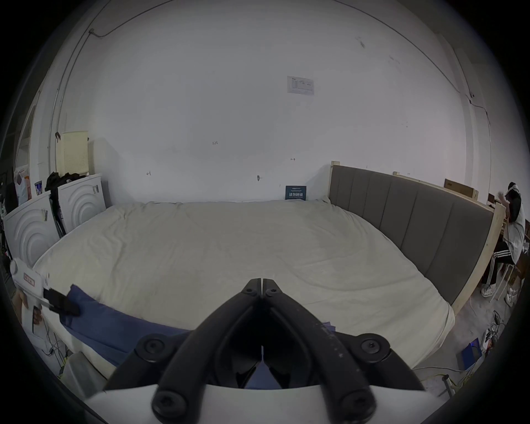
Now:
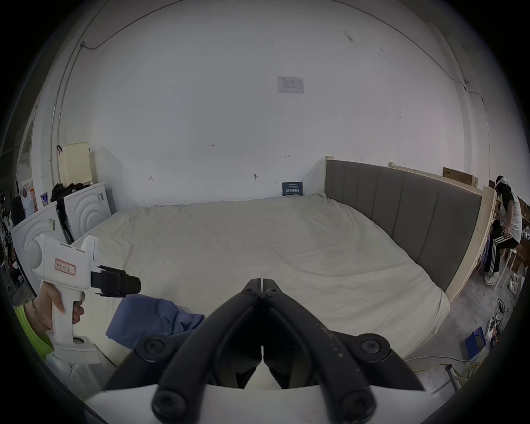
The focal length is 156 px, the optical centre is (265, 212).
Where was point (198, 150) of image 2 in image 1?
[200, 146]
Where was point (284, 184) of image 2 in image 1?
[287, 187]
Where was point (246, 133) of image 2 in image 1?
[252, 132]
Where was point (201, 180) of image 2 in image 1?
[201, 178]
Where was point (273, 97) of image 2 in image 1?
[282, 97]
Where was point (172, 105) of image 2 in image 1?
[177, 98]
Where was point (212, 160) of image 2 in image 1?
[214, 158]
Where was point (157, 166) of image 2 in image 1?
[156, 161]
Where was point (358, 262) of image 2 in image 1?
[369, 275]
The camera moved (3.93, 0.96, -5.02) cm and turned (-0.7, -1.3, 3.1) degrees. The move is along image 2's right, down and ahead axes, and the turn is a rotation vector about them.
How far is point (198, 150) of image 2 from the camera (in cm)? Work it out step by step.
Match in image 1: (200, 146)
Lens distortion: too large to triangulate
Depth by eye: about 115.4 cm
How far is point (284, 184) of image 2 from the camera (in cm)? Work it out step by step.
Match in image 1: (287, 187)
Lens distortion: small
Corrected for the turn = (287, 187) rotated by (0.7, 1.3, -3.1) degrees = (289, 184)
Shift in x = 289 - 284 = 5 px, too small to triangulate
Depth by eye: about 131.2 cm
